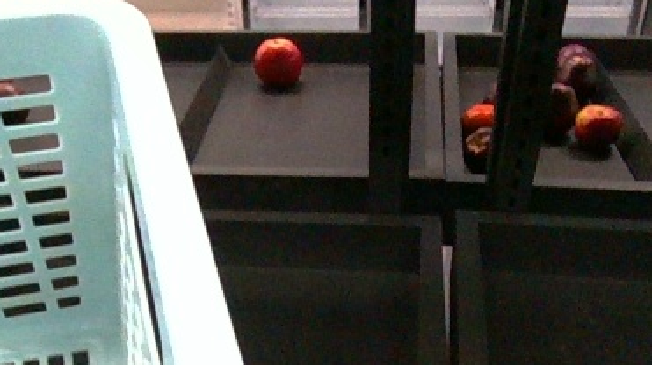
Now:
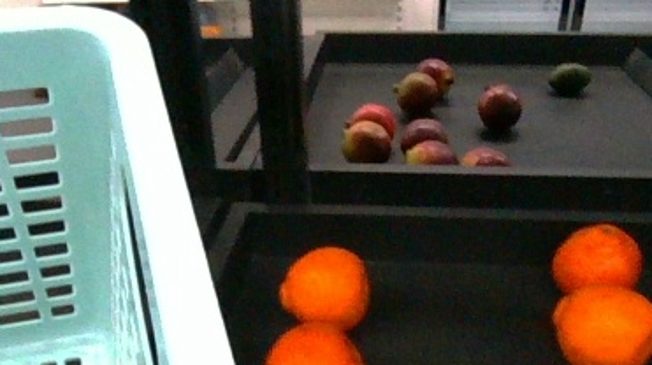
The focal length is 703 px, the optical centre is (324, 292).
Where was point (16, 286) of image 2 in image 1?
[22, 278]
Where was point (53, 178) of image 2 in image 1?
[57, 167]
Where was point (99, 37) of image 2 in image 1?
[99, 23]
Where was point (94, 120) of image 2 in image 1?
[96, 108]
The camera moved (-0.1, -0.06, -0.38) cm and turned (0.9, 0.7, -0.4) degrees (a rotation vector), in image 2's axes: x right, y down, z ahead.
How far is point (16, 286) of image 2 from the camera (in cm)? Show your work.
Match in image 1: (22, 278)
Lens distortion: small
With the camera's turn undone = (22, 278) rotated by (-0.9, -0.7, 0.4) degrees = (12, 287)
Shift in x = 12 - 16 = -4 px, too small to triangulate
Estimated depth ~ 37.7 cm
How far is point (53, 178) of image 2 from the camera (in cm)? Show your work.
Match in image 1: (57, 167)
Lens distortion: small
With the camera's turn undone = (57, 167) rotated by (-0.9, -0.7, 0.4) degrees = (49, 176)
Shift in x = 49 - 53 = -4 px, too small to triangulate
Estimated depth ~ 35.4 cm
